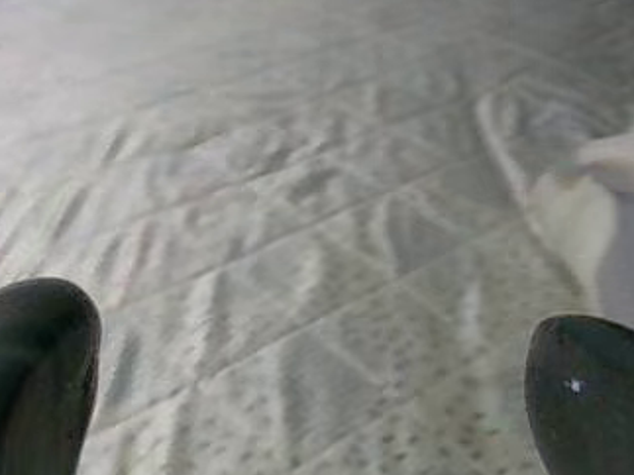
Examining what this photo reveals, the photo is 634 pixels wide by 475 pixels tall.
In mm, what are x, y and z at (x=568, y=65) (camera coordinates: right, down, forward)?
(302, -206, 1009)

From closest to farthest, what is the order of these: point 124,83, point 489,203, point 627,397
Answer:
1. point 627,397
2. point 489,203
3. point 124,83

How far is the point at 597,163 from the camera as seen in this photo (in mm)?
628

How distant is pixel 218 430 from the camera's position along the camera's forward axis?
522 mm

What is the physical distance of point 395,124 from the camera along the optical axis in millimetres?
880

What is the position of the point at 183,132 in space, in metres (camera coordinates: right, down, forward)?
(-0.140, -0.109, 0.846)

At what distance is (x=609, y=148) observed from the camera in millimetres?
639

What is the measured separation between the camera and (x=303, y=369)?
1.878 feet

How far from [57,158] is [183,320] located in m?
0.283

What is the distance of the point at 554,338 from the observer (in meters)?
0.103

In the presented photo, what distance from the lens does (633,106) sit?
36.66 inches

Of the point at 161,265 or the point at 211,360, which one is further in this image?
the point at 161,265

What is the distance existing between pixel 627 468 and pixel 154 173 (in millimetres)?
727

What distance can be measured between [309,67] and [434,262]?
1.290 feet

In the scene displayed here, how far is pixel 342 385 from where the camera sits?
0.562 m

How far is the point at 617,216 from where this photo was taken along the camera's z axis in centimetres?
57.8

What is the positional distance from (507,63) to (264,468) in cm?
67.6

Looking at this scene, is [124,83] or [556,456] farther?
[124,83]

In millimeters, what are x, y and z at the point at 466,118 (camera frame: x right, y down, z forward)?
(161, -127, 895)

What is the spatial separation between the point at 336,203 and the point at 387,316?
16.2cm

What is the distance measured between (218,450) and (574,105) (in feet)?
2.016

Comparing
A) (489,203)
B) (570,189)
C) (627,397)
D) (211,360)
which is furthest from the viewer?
(489,203)

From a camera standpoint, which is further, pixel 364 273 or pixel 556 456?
pixel 364 273
